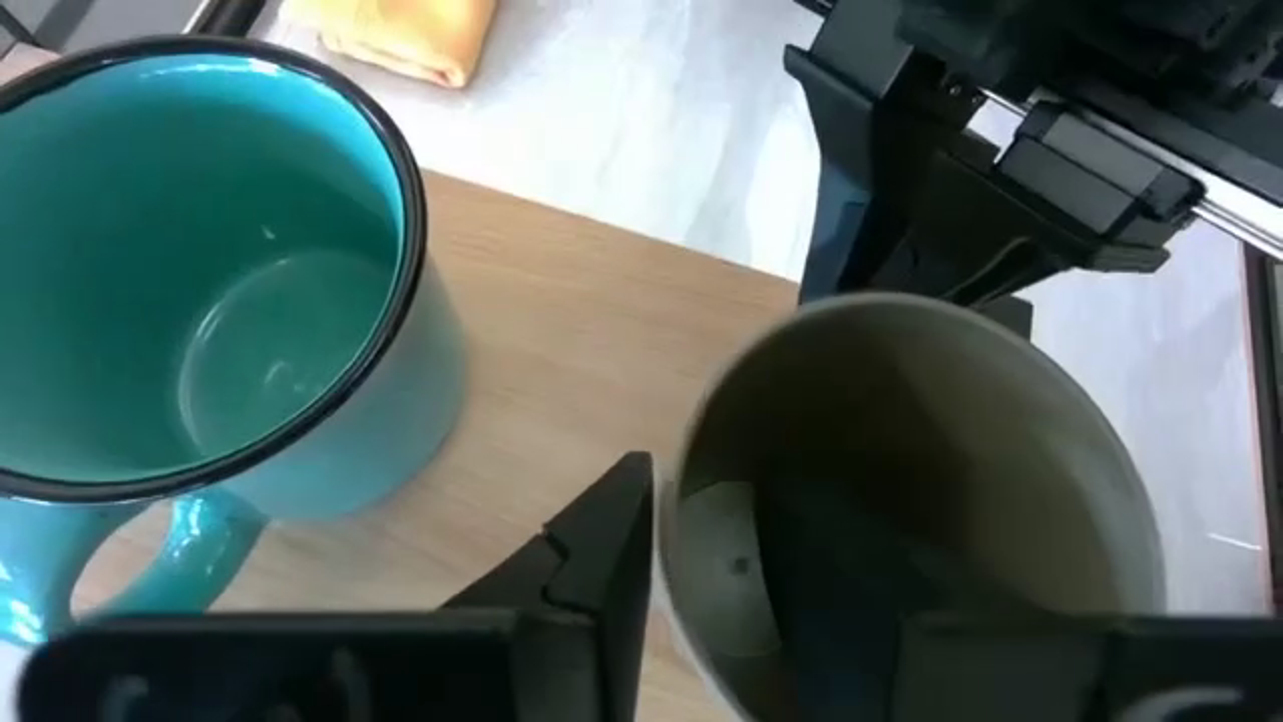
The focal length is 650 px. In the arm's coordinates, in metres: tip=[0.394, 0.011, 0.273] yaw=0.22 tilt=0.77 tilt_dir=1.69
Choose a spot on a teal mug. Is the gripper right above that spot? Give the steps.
Teal mug: pixel (201, 343)
Where the gripper would land: (620, 605)
Offset right in the picture ~ -0.152 m
Offset up in the picture ~ 0.069 m
Picture right, in the arm's axes = (cos(yaw), sin(yaw)) = (cos(0.22), sin(0.22)) = (0.976, 0.218)
Picture up, in the arm's axes = (-sin(yaw), cos(yaw)) = (-0.218, 0.976)
Move = offset right * picture right + offset up * picture up = -0.152 * (0.976, 0.218) + 0.069 * (-0.218, 0.976) = (-0.163, 0.034) m
Target = tip + move = (0.394, 0.011) + (-0.163, 0.034) = (0.231, 0.045) m
Length of the move = sqrt((-0.163)**2 + 0.034**2) = 0.167 m
Lined up (within 0.02 m)? 0.167 >= 0.02, so no
